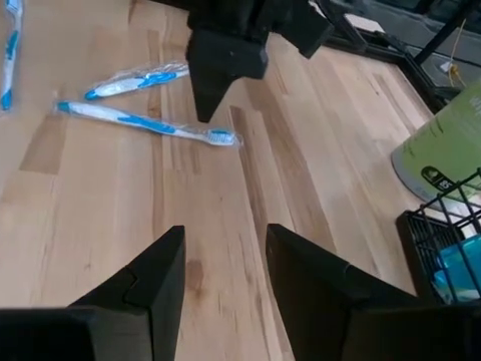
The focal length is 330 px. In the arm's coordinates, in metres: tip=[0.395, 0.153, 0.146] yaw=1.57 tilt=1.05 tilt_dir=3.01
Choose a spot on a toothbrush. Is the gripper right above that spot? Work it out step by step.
Toothbrush: pixel (216, 136)
Where the gripper would land: (163, 343)
Offset right in the image ~ 0.041 m
Offset up in the image ~ 0.205 m
Image right, in the arm's axes = (cos(yaw), sin(yaw)) = (cos(1.57), sin(1.57)) = (0.001, 1.000)
Image up, in the arm's axes = (-sin(yaw), cos(yaw)) = (-1.000, 0.001)
Move = offset right * image right + offset up * image up = 0.041 * (0.001, 1.000) + 0.205 * (-1.000, 0.001) = (-0.205, 0.041) m
Goal = tip + move = (0.395, 0.153) + (-0.205, 0.041) = (0.190, 0.194) m
Length of the move = sqrt((-0.205)**2 + 0.041**2) = 0.209 m
Lined up (within 0.02 m)? 0.209 >= 0.02, so no
